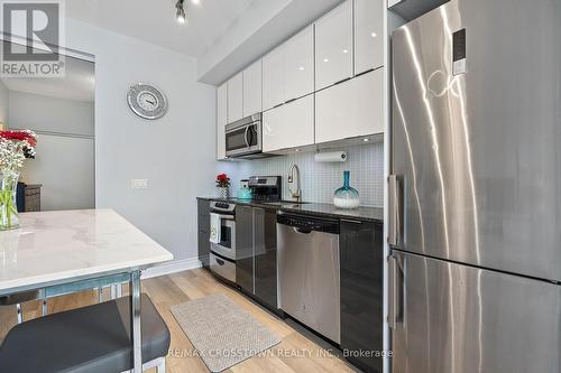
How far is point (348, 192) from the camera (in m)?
2.014
